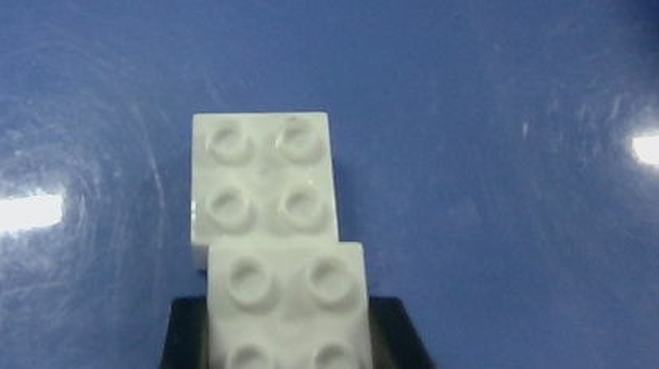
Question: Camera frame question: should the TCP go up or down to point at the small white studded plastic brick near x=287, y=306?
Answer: up

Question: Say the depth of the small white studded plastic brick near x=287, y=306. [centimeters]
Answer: ~15 centimeters

